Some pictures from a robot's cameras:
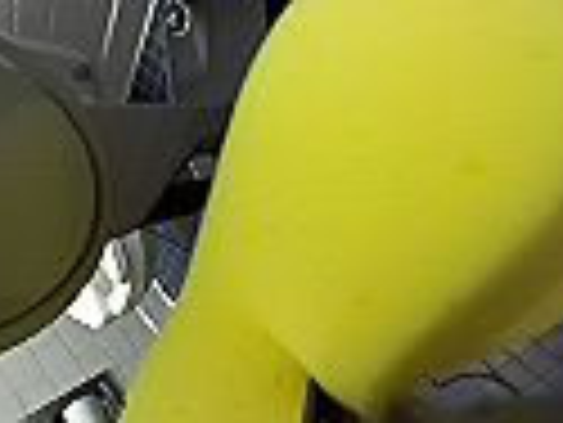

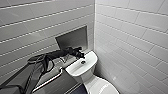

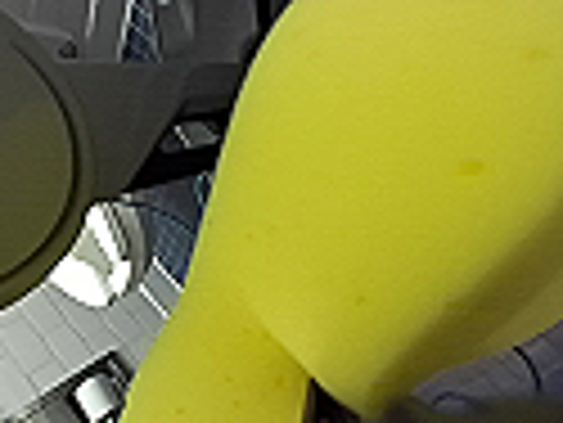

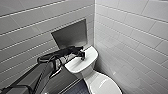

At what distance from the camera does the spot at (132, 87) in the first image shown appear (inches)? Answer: 45.2 inches
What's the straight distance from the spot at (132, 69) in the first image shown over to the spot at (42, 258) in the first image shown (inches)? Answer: 44.2 inches
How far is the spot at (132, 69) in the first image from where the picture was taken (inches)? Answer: 45.1 inches
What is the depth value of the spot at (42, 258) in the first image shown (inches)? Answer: 6.5 inches
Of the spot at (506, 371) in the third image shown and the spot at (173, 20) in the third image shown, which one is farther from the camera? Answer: the spot at (506, 371) in the third image shown
